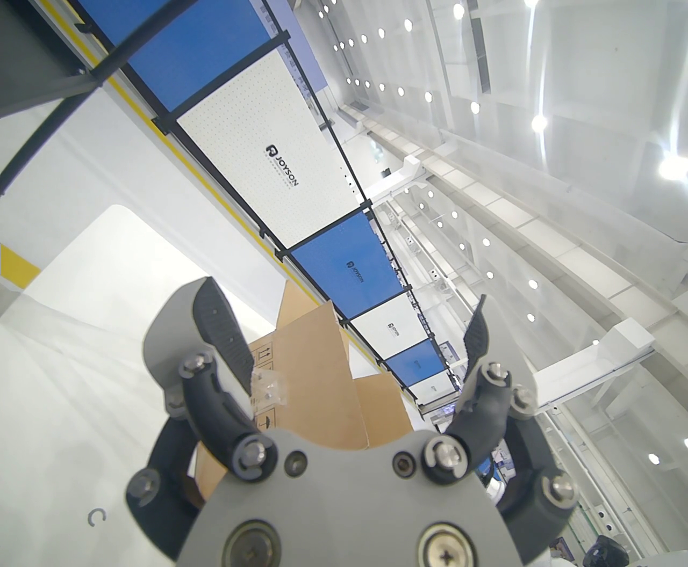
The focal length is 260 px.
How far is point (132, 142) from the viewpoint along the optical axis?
1484mm

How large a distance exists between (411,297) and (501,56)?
7.134m

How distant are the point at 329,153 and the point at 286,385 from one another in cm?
234.9

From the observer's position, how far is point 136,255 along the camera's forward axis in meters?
0.451

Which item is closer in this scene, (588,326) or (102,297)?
(102,297)

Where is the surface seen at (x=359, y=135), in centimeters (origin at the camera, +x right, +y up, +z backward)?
(41.3, 677.9, -1154.3)

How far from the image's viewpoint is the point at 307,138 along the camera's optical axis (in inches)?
86.47

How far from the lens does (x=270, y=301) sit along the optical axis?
2.193 m

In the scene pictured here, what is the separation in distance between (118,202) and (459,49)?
952.6 centimetres

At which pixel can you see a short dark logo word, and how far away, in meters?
[284,164], 2.284 meters

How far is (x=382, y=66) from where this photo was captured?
34.177ft

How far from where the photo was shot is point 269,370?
0.408 m

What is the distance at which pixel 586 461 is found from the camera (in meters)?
7.727

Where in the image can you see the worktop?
[80,321]

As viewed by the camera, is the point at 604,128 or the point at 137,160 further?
the point at 604,128

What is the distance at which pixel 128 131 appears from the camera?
1485 millimetres

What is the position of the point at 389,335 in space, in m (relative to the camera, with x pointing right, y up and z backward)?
(0.664, -0.852, -4.250)

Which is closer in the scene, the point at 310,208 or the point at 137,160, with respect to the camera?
the point at 137,160

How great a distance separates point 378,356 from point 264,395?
171.92 inches
